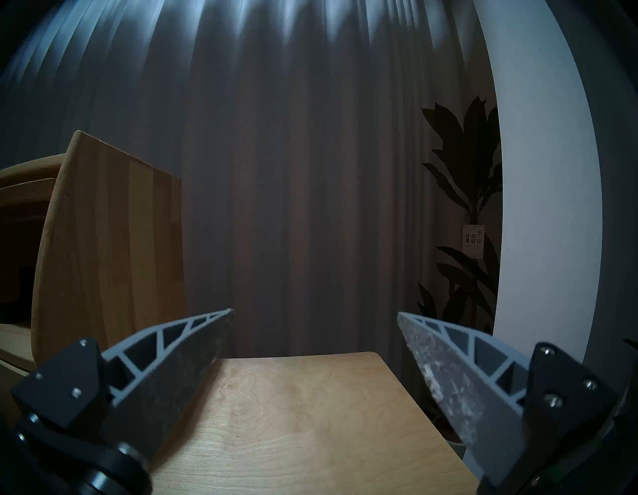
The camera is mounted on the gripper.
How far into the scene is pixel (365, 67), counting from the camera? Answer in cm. 105.0 centimeters
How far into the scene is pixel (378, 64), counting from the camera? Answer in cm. 105.4 centimeters
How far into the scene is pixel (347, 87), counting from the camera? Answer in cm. 103.6 centimeters
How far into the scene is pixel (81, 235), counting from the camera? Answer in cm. 22.2 centimeters
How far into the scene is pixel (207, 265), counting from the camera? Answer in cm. 99.5 centimeters
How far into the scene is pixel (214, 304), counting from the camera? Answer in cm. 100.1 centimeters
